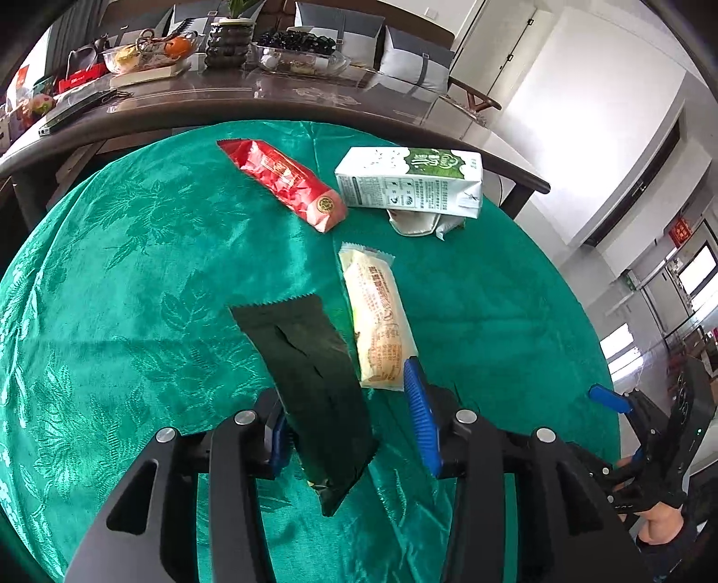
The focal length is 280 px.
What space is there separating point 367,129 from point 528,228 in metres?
1.739

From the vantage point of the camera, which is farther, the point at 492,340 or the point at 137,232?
the point at 492,340

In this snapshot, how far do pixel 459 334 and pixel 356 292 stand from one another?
0.088 m

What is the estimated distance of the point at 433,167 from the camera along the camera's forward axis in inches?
7.33

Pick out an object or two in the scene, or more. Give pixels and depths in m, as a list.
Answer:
- red wrapper [283, 180]: 0.190 m
- milk carton [411, 184]: 0.198 m
- pale yellow wrapper [379, 323]: 0.141 m
- green tablecloth [135, 269]: 0.133 m
- dark green wrapper [310, 381]: 0.087 m

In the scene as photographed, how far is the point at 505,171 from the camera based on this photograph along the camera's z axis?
51.8cm

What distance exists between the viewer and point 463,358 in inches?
7.02

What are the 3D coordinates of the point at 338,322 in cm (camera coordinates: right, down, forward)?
(-1.2, 1.3, 16.2)

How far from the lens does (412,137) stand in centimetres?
39.6

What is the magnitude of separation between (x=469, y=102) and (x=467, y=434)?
7.166 feet

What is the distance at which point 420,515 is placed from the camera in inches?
4.20

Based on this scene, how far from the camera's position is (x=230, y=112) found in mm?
272

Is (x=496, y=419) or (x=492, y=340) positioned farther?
(x=492, y=340)

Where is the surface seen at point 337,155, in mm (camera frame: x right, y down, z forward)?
(-24, -169, 289)

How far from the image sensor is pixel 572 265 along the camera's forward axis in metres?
1.639

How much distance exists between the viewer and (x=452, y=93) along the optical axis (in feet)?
5.380

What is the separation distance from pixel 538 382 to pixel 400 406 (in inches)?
5.43

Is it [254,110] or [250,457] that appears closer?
[250,457]
